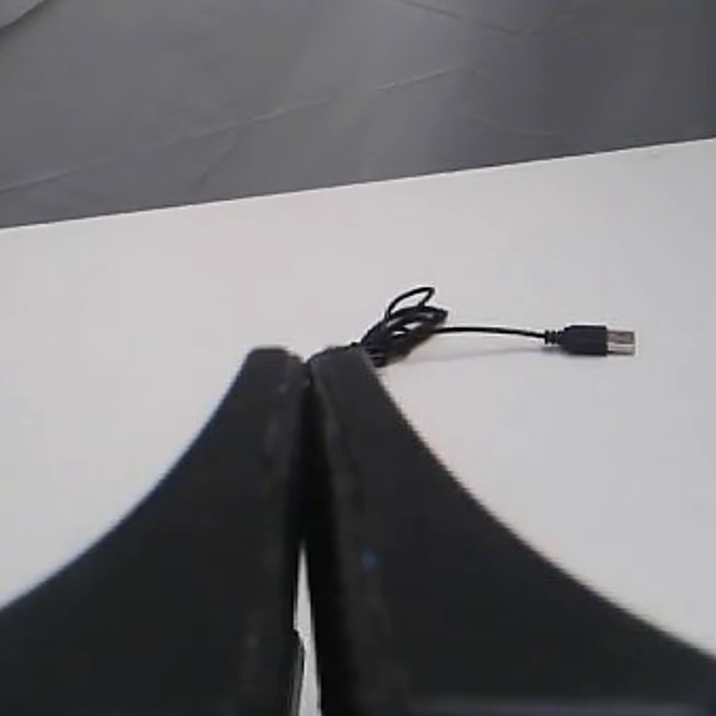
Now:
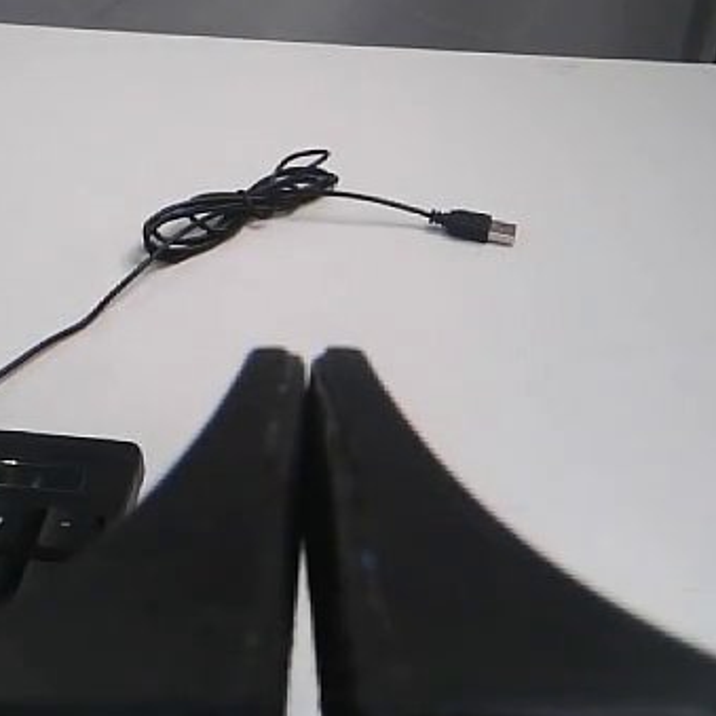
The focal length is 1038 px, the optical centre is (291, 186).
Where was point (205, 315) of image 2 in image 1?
hidden
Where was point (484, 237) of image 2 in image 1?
[603, 349]
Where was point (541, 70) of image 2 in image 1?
[630, 165]
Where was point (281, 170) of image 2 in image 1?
[391, 313]
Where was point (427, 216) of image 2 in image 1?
[542, 337]
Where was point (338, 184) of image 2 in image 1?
[448, 319]
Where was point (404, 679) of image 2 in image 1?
on the gripper
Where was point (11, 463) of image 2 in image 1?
hidden
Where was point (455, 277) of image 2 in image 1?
[578, 398]
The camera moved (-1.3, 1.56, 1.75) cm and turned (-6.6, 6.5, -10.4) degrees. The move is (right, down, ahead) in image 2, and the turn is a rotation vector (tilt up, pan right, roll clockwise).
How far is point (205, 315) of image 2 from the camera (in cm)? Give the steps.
Same point in image 1: hidden, so can't triangulate
Depth: about 42.6 cm
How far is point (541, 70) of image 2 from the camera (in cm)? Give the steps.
Same point in image 1: (630, 165)
Lens distortion: small
With the camera's turn undone = (630, 165) rotated by (6.6, -6.5, 10.4) degrees = (515, 97)
Disparity in y = 97 - 70 = 27 px
Pixels from centre = 97 - 186 = -89 px
Depth = (focal length * move down - pixels from centre * move ahead) / disparity = (1038 * 1.56 - (-89) * 1.75) / 27 = (1619.28 - (-155.75)) / 27 = 1775.03 / 27 = 65.7 cm
